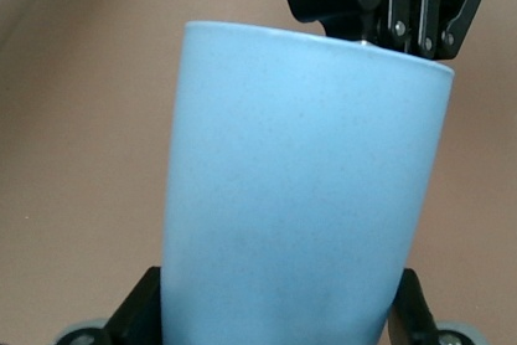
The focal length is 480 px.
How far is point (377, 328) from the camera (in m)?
0.127
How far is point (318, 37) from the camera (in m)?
0.099
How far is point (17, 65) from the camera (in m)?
0.575
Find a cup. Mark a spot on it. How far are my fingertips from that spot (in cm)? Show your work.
Where the fingertips would meet: pixel (281, 286), depth ~ 16.4 cm
Cup: pixel (305, 135), depth ~ 10.2 cm
Ahead = object depth - fingertip depth = 10.2 - 16.4 = -6.2 cm
Right of the fingertips ~ 0.9 cm
Down from the fingertips ~ -5.6 cm
Total distance = sqrt(ahead**2 + right**2 + down**2) = sqrt((-6.2)**2 + 0.9**2 + (-5.6)**2) = 8.4 cm
